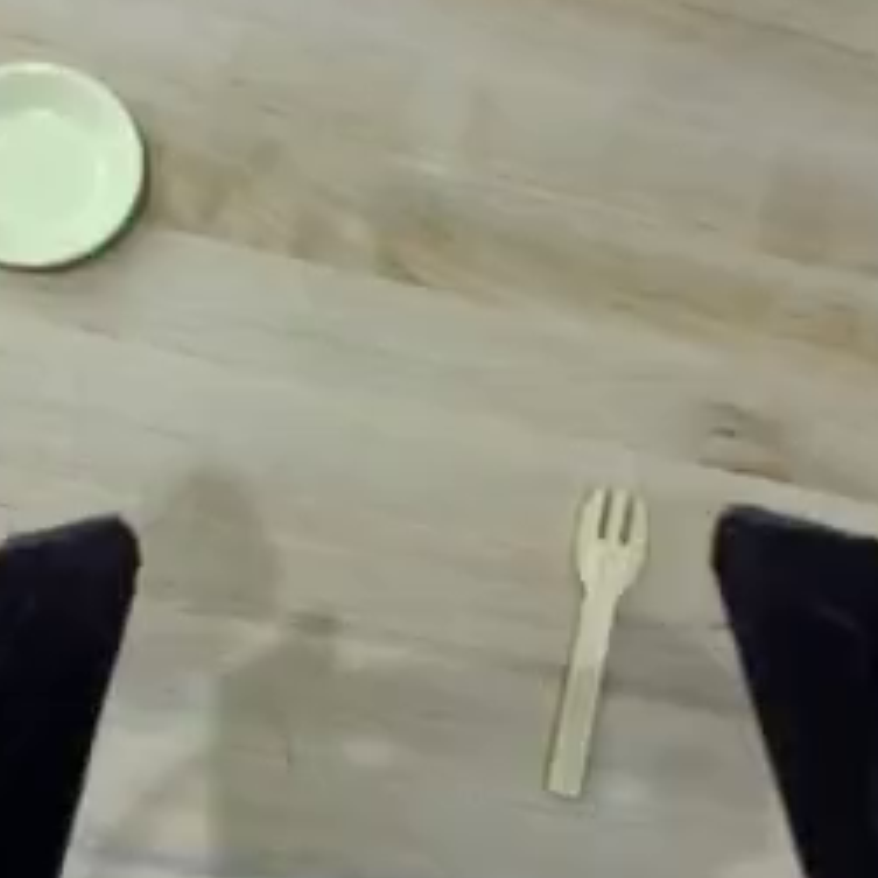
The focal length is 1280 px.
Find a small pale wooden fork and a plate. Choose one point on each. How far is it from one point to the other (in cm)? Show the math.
Small pale wooden fork: pixel (613, 519), depth ~ 47.8 cm
Plate: pixel (29, 159), depth ~ 47.6 cm
Offset in the image plane ~ 25.6 cm
Depth offset = 47.8 - 47.6 = 0.2 cm
Distance = sqrt(offset in the image plane**2 + depth offset**2) = sqrt(25.6**2 + 0.2**2) = 25.6 cm
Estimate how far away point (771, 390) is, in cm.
49.9
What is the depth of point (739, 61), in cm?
52.6
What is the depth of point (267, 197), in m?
0.489
